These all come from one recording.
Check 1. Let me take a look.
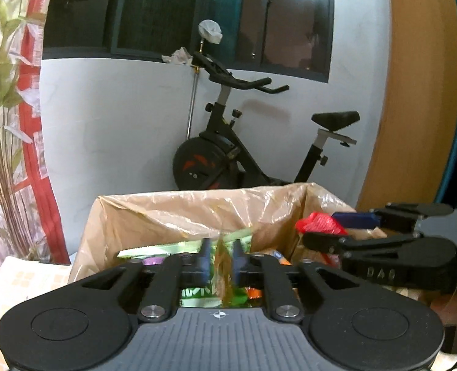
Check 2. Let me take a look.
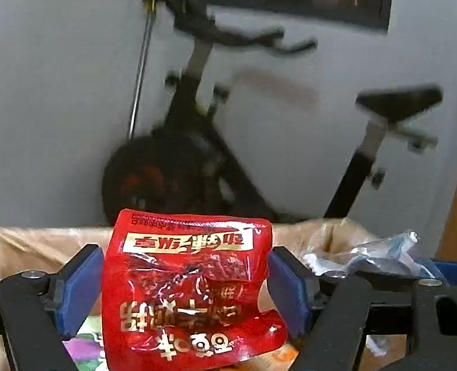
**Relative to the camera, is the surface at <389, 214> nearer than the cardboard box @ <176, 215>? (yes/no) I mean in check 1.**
yes

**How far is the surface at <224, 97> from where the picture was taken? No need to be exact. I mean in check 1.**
about 118 centimeters

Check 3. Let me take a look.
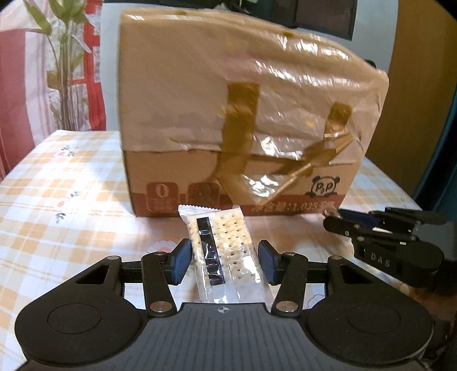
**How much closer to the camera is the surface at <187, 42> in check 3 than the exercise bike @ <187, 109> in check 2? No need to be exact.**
118 centimeters

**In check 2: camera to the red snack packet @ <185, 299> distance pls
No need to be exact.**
about 14 centimeters

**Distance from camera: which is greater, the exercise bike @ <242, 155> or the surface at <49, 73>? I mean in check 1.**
the exercise bike @ <242, 155>

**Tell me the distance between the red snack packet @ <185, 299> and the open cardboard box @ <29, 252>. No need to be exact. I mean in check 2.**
about 18 centimeters

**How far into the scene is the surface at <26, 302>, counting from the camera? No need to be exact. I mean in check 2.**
about 9 centimeters

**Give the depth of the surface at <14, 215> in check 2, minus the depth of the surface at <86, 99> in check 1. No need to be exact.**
39 centimeters

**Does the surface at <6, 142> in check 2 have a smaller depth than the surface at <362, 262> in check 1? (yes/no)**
no

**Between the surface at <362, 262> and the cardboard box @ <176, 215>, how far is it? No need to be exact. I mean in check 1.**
about 20 centimeters

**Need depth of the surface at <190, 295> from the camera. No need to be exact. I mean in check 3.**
about 17 centimeters

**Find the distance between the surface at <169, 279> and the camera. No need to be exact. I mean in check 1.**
about 8 centimeters

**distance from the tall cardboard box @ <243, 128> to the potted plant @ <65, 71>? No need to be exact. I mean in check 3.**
about 62 centimeters

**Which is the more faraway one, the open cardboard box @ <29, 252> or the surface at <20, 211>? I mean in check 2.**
the surface at <20, 211>

